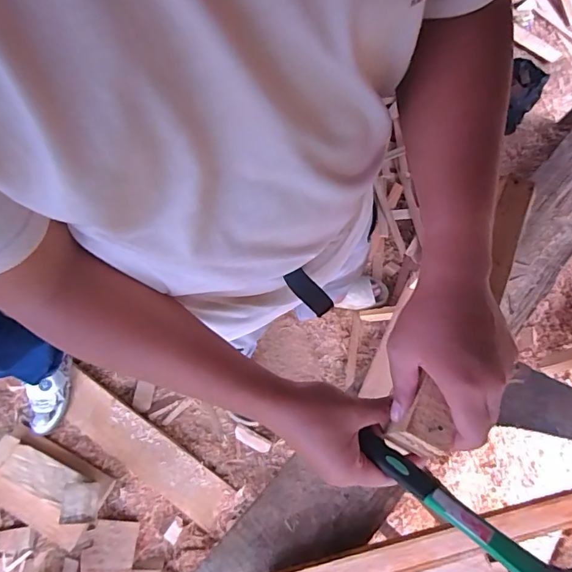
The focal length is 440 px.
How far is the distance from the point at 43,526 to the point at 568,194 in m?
1.400

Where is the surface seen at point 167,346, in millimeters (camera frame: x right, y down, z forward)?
(-110, 55, 403)

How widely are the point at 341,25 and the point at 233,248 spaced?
0.176 m

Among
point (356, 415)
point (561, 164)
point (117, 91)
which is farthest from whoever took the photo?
point (561, 164)

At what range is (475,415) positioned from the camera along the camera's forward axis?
0.354 m

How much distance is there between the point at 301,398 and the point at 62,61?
33.4 centimetres

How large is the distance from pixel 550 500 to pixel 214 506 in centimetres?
78.5

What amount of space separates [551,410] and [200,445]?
0.867 meters

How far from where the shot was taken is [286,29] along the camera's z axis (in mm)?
218

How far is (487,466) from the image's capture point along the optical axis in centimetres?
113.1

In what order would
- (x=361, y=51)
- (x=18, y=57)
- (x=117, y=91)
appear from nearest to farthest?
(x=18, y=57) → (x=117, y=91) → (x=361, y=51)

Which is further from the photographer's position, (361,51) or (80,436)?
(80,436)

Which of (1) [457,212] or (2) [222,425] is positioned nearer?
(1) [457,212]

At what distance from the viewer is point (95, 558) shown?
1.093m

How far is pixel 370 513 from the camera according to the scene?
0.666 metres

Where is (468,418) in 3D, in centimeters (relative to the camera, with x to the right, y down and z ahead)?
(14.2, 10.3, 35.6)

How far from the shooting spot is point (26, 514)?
1082 millimetres

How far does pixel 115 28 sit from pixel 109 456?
120.4 centimetres

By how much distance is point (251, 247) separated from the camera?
0.358m

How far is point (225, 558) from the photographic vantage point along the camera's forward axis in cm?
63.3

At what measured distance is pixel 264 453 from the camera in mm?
1234

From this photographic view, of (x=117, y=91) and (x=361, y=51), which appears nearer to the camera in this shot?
(x=117, y=91)

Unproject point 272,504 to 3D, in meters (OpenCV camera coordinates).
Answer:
(-0.021, 0.317, 0.659)
